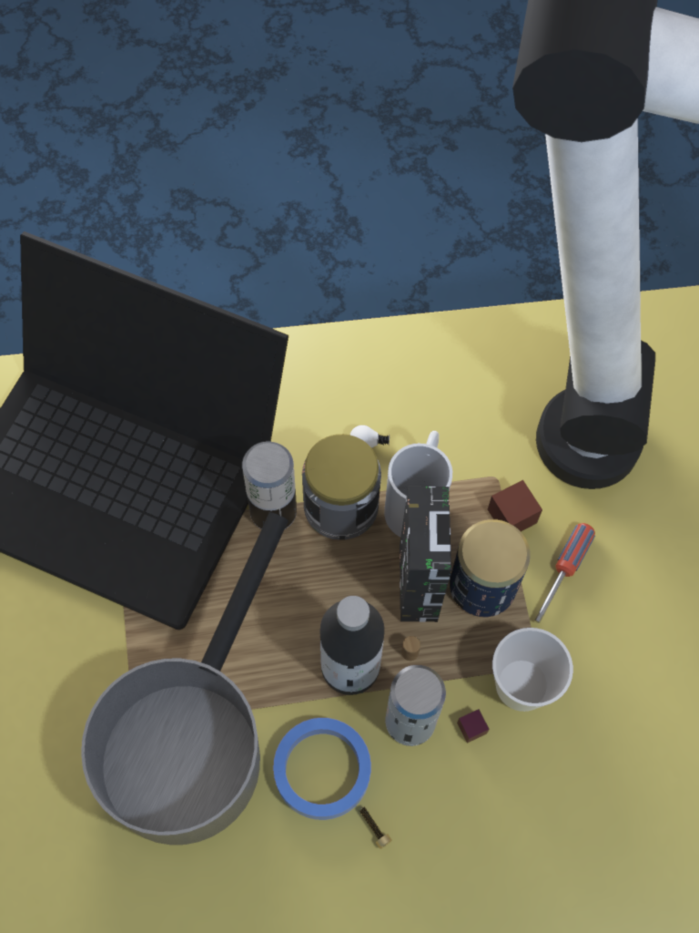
The bulb at (x=369, y=435) appears at a camera distance of 1.40 m.
The vector from the bulb at (x=369, y=435) to the bottle at (x=351, y=645) has a length of 0.31 m.
Of point (x=49, y=16) and point (x=179, y=679), the one sitting further away is point (x=49, y=16).
